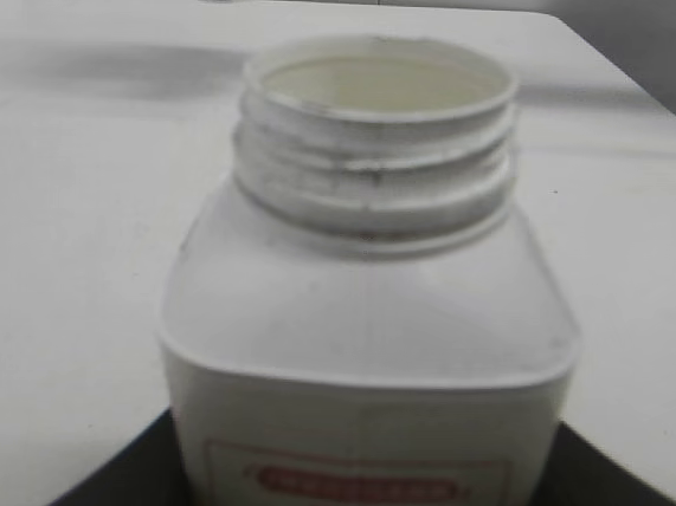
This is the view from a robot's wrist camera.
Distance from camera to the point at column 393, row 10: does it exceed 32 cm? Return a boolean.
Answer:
True
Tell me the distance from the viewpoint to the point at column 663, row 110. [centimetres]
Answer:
About 40.1 cm.
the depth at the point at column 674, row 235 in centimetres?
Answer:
About 27.1 cm.
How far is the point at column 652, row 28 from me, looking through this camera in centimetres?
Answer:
About 63.2 cm.
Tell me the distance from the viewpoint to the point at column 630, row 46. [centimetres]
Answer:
About 64.4 cm.
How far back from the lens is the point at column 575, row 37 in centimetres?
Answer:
About 54.9 cm.
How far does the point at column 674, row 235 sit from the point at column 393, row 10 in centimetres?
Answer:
About 43.8 cm.
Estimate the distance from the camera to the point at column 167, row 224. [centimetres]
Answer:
About 26.1 cm.
